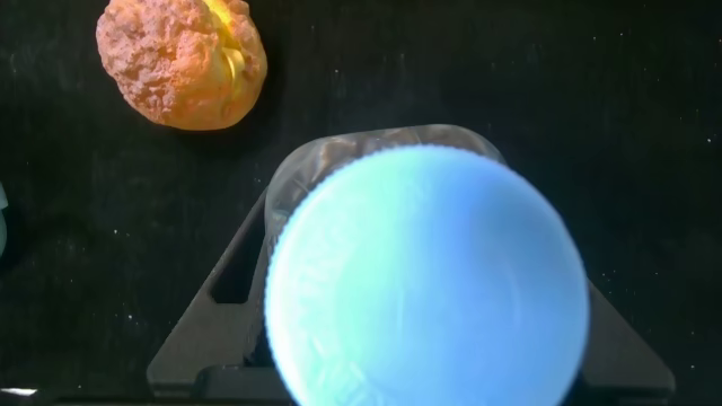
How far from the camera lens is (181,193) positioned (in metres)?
0.21

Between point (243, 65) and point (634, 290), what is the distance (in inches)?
9.15

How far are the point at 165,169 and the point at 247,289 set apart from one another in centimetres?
15.5

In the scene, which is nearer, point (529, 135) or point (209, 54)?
point (209, 54)

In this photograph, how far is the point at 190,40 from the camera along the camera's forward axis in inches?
6.31

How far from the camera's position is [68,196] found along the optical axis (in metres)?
0.21

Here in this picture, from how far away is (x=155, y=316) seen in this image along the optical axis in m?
0.20

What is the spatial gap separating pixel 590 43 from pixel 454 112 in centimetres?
8.4

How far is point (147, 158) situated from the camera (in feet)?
0.69

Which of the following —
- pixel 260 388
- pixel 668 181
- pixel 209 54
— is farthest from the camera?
pixel 668 181

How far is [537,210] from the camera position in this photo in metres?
0.06

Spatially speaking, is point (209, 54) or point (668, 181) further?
point (668, 181)

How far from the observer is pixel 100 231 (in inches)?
8.21

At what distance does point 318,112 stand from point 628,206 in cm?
17.4

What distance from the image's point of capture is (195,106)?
175mm

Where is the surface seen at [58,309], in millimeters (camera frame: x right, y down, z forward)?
(-172, 59, 207)

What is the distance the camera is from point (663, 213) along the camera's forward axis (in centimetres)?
19.1

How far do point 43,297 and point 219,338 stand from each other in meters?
0.20

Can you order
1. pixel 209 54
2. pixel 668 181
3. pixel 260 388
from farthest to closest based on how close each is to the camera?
1. pixel 668 181
2. pixel 209 54
3. pixel 260 388

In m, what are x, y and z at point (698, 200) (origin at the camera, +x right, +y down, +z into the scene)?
(0.179, -0.003, 0.190)

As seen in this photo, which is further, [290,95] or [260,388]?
[290,95]

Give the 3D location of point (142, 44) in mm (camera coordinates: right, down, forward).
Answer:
(-93, -70, 156)

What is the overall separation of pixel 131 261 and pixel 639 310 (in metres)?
0.28
